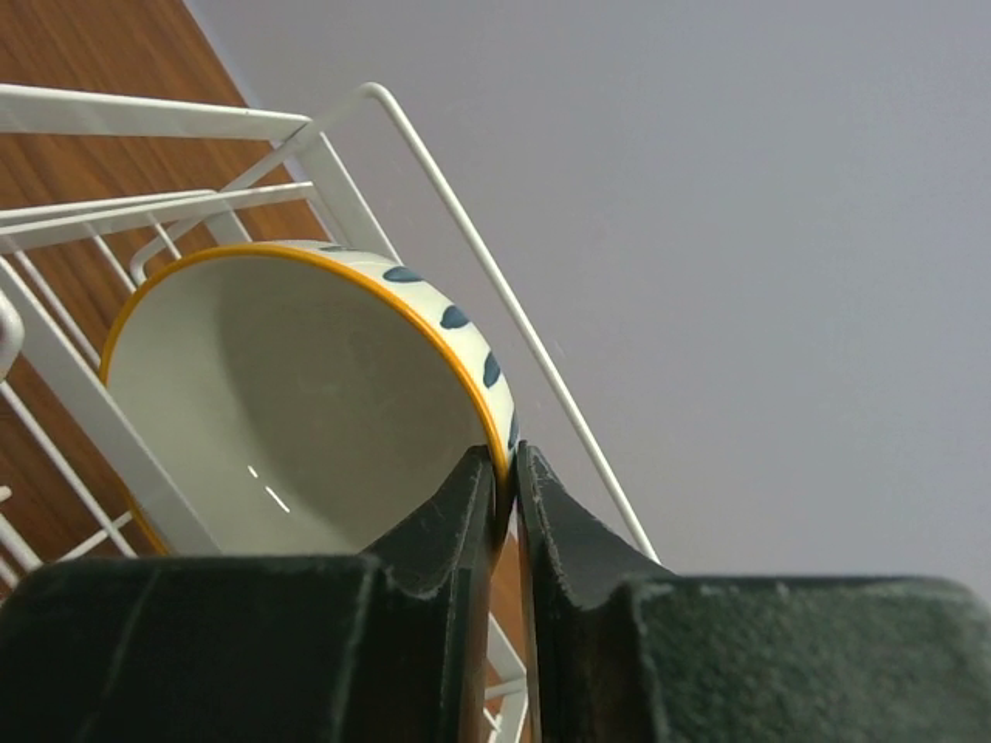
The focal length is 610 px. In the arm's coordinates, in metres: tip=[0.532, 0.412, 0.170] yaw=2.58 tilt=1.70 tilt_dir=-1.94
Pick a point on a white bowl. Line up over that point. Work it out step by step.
White bowl: pixel (307, 387)
Spot straight below the gripper: (133, 632)
Offset right in the picture: about -0.029 m (measured in the arm's xy plane; from this camera angle, the point appears right of the landing spot)
Offset up in the picture: about 0.030 m
Picture right, in the arm's axes = (cos(yaw), sin(yaw)) = (cos(2.58), sin(2.58)) = (-0.846, 0.533)
Picture up, in the arm's axes = (-sin(yaw), cos(yaw)) = (-0.533, -0.846)
Move = offset right * picture right + offset up * picture up = -0.029 * (-0.846, 0.533) + 0.030 * (-0.533, -0.846) = (0.009, -0.041) m
Target = tip + move = (0.532, 0.412) + (0.009, -0.041) = (0.541, 0.371) m
Distance to move = sqrt(0.009^2 + (-0.041)^2) = 0.042 m
Lined up before the move (within 0.02 m)? 0.042 >= 0.02, so no
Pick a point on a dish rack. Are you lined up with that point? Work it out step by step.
Dish rack: pixel (39, 328)
Spot straight below the gripper: (133, 632)
Offset right in the picture: about -0.085 m
Offset up in the picture: about 0.014 m
Picture right, in the arm's axes = (cos(yaw), sin(yaw)) = (cos(2.58), sin(2.58)) = (-0.846, 0.533)
Picture up, in the arm's axes = (-sin(yaw), cos(yaw)) = (-0.533, -0.846)
Move = offset right * picture right + offset up * picture up = -0.085 * (-0.846, 0.533) + 0.014 * (-0.533, -0.846) = (0.064, -0.057) m
Target = tip + move = (0.532, 0.412) + (0.064, -0.057) = (0.596, 0.355) m
Distance to move = sqrt(0.064^2 + (-0.057)^2) = 0.086 m
Lined up (within 0.02 m)? 0.086 >= 0.02, so no
